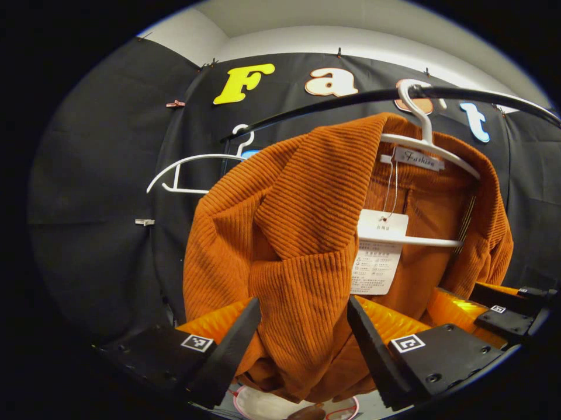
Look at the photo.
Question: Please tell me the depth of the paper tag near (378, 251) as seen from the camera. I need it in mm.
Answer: About 141 mm

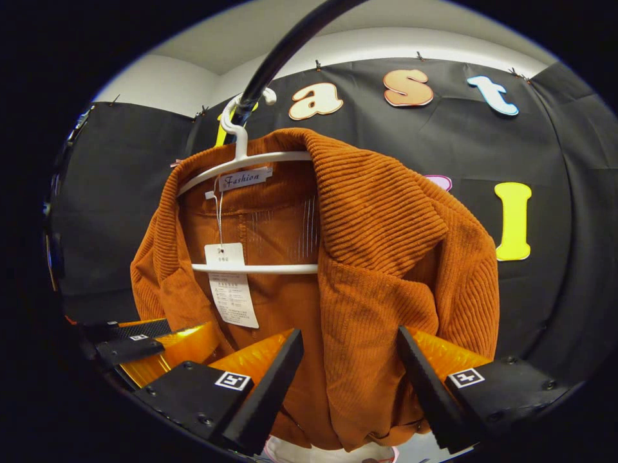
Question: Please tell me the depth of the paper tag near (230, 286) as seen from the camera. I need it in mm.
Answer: About 177 mm

